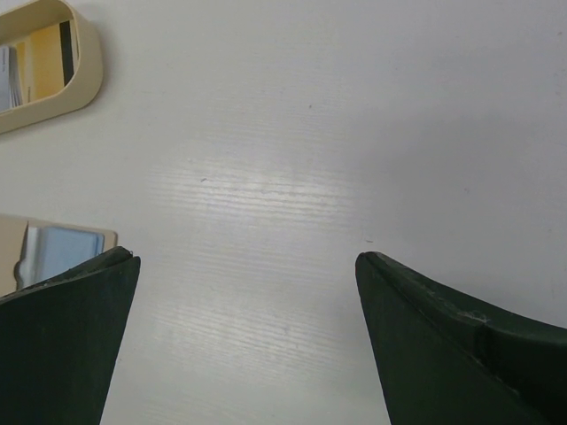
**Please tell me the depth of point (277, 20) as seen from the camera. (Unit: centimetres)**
Roughly 34.7 cm.

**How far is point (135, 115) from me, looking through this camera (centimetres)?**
Roughly 36.4 cm.

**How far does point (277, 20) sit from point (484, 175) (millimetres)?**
Roughly 221 mm.

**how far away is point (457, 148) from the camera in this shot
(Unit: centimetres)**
Roughly 31.7 cm.

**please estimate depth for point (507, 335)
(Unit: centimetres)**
Roughly 7.0 cm.

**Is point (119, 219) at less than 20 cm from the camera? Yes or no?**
No.

